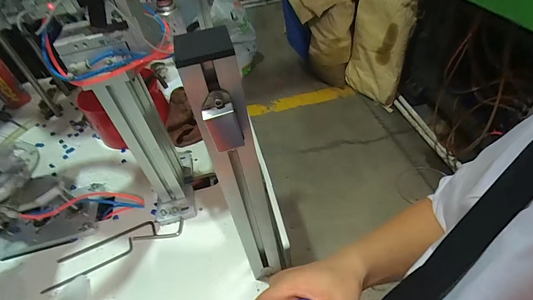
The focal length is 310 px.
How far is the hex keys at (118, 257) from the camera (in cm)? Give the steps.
Edge pixels: (41, 291), (182, 229)
Real span: about 25.8 cm
Span in pixels = sqrt((182 - 41)^2 + (291 - 229)^2) = 154 px
Depth = focal length * real span / span in pixels = 310 * 25.8 / 154 = 51.9 cm
